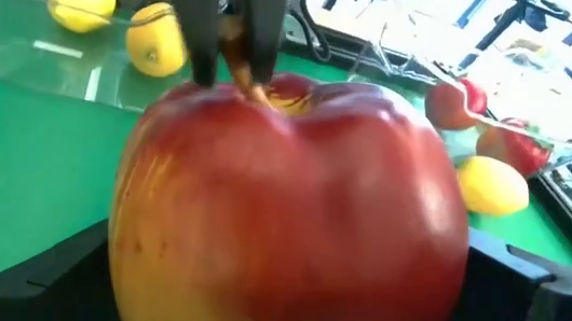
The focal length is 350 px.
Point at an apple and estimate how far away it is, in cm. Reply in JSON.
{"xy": [288, 210], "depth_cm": 6.0}
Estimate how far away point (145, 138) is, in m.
0.073
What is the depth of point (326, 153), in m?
0.065
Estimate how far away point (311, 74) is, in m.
0.438
